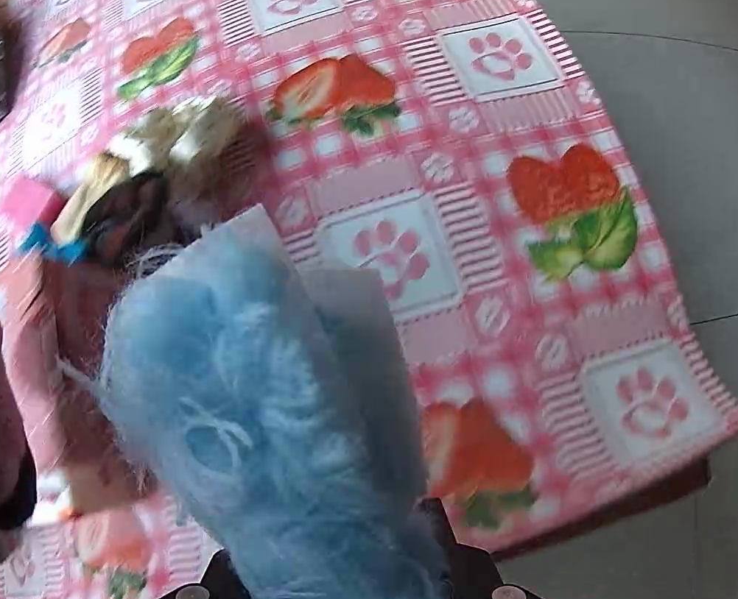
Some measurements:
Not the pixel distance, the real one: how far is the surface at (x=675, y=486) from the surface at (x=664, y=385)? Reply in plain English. Roughly 6.4 cm in a straight line.
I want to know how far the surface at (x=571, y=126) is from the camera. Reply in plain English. 26.7 cm from the camera.
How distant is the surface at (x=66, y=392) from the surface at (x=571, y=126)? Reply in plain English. About 30.9 cm, straight-line.
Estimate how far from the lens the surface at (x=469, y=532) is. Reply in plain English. That's 19.4 cm.
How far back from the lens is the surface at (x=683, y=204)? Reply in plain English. I'd estimate 80.7 cm.
